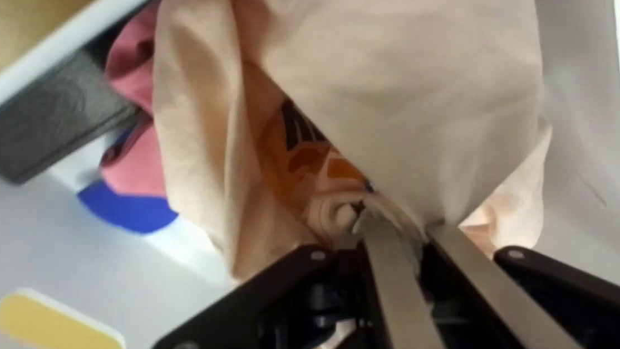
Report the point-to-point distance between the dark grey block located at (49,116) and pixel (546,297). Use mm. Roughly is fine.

278

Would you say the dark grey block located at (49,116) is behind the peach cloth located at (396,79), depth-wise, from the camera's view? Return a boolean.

true

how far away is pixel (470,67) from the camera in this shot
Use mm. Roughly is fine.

130

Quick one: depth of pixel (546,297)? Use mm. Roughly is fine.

112

